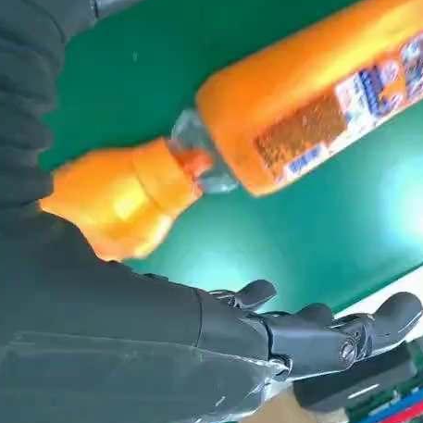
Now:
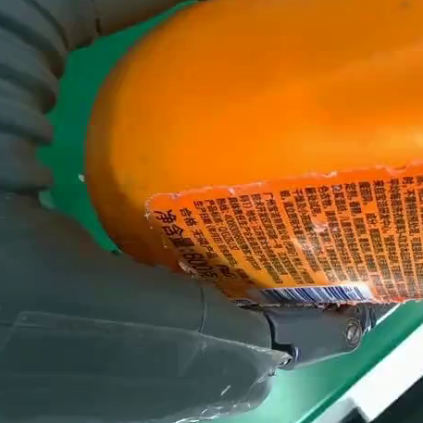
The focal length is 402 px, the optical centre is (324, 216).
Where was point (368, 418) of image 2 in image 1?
hidden
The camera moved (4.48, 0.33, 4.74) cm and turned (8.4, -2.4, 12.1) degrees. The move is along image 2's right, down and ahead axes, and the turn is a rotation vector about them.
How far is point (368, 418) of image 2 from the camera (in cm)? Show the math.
In image 1: hidden, so can't triangulate
Depth ≈ 75.3 cm
